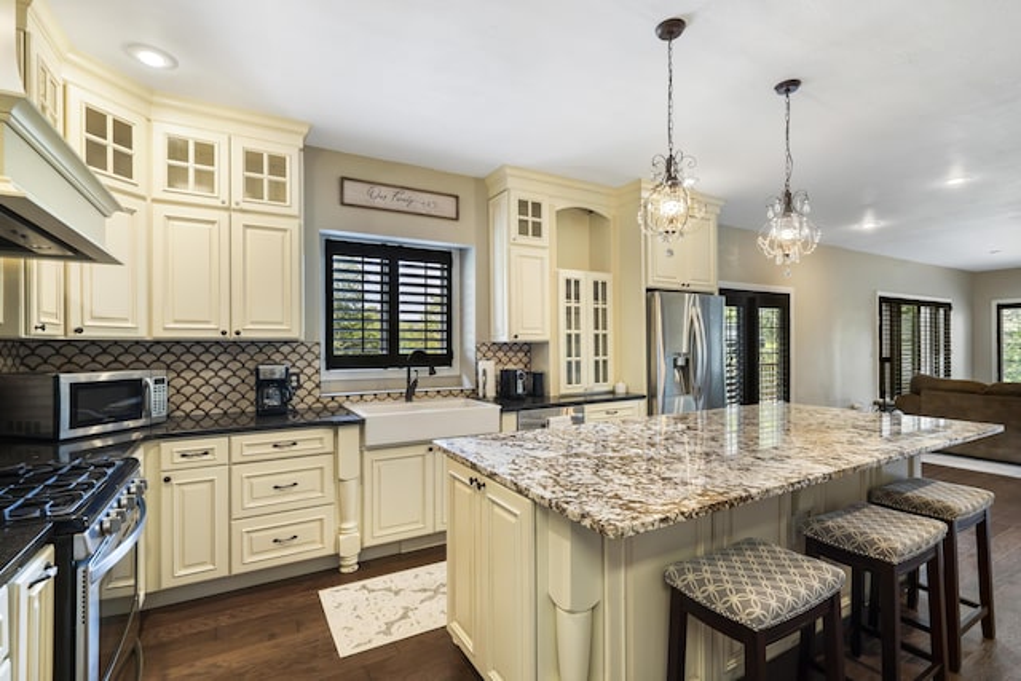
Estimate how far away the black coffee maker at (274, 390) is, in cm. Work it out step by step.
Edge pixels: (274, 364), (274, 415)
Actual size ≈ 31.8 cm
Apparent size = 415 - 364 = 51 px
Focal length ≈ 480 px
Depth = focal length · actual size / apparent size = 480 · 31.8 / 51 = 299.3 cm
